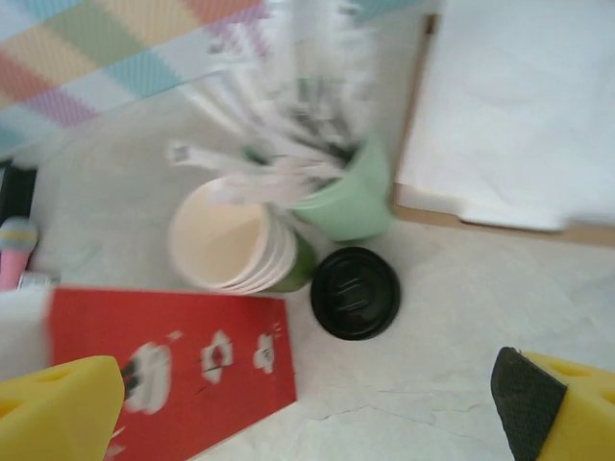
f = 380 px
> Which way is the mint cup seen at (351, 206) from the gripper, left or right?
right
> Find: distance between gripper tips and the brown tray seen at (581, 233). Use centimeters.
31.7
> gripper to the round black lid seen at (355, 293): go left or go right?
right
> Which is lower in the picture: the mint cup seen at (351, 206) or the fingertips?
the fingertips
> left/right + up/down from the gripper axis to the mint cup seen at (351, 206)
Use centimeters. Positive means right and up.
(3.6, -4.4)
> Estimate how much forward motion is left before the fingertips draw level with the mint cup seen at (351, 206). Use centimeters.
21.6
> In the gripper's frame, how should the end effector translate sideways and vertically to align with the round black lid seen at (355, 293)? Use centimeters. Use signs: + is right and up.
(4.9, -15.0)
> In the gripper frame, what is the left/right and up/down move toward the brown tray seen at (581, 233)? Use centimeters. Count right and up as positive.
(22.8, -6.6)
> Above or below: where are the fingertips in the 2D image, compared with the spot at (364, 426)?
above
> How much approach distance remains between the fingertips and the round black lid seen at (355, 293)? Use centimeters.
24.5
